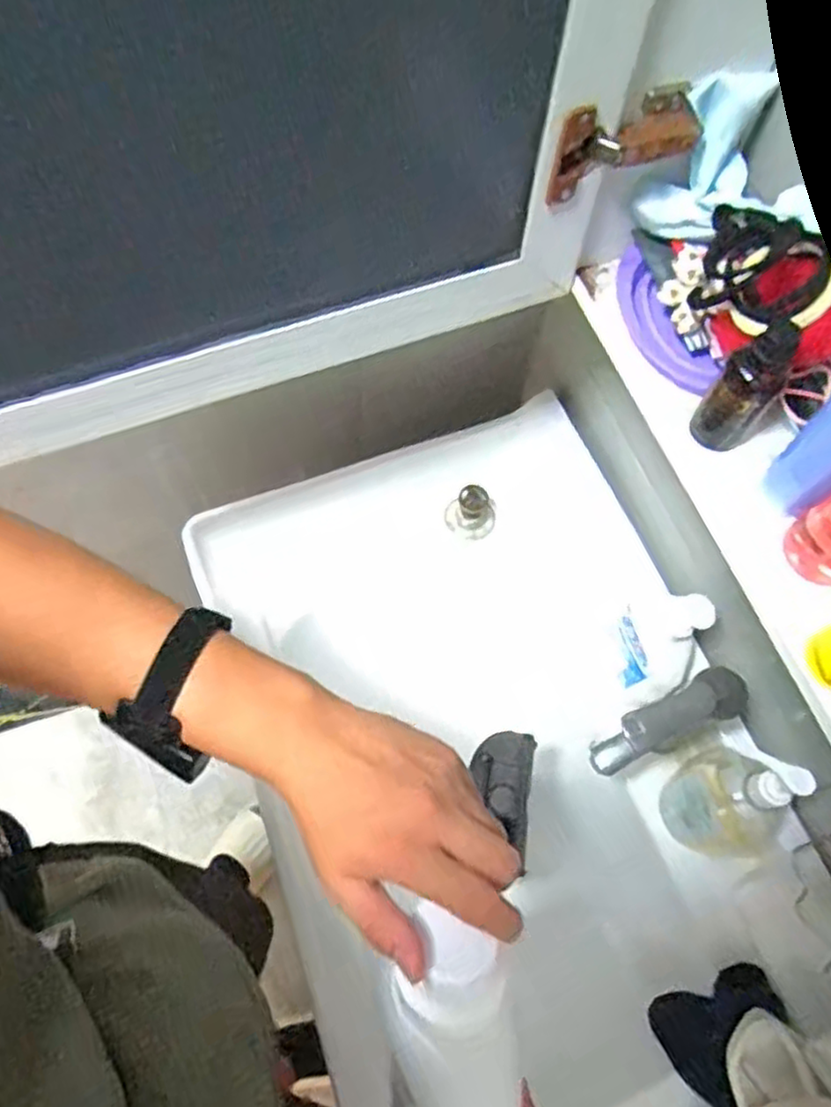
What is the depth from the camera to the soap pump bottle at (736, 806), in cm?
62.0
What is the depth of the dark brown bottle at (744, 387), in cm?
44.2
